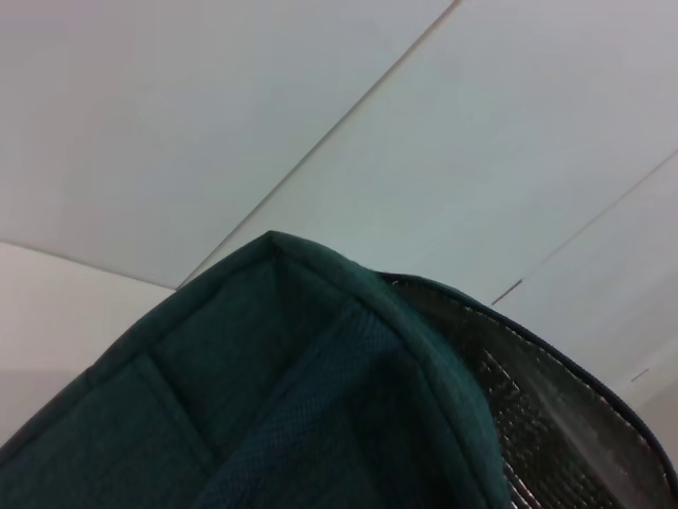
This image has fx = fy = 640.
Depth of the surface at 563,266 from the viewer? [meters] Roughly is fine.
Its depth is about 0.72 m.
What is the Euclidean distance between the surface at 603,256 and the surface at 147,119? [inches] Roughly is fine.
Approximately 23 in.
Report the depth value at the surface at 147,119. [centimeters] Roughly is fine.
I'd estimate 34 cm.
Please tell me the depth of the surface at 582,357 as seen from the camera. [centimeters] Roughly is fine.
Looks like 102 cm.
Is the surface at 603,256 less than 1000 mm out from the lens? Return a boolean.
true
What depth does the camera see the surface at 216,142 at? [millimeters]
Maybe 369 mm.
